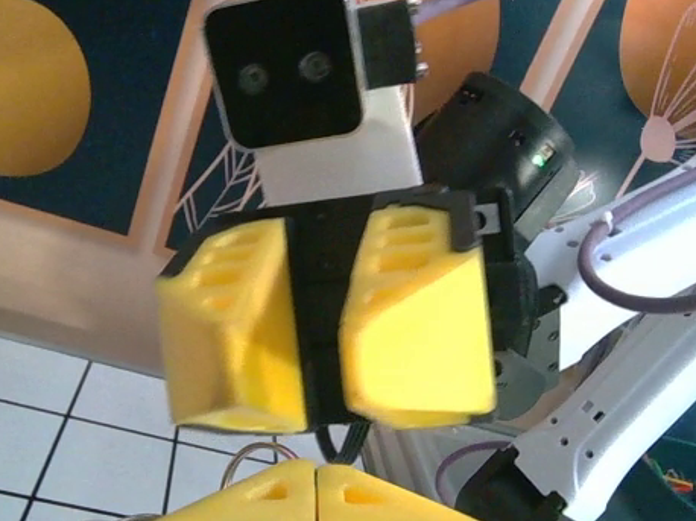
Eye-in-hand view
the spot at (x=377, y=436) camera range: 69 cm
the spot at (x=461, y=398) depth value: 12 cm
the spot at (x=332, y=170) distance from lens: 19 cm
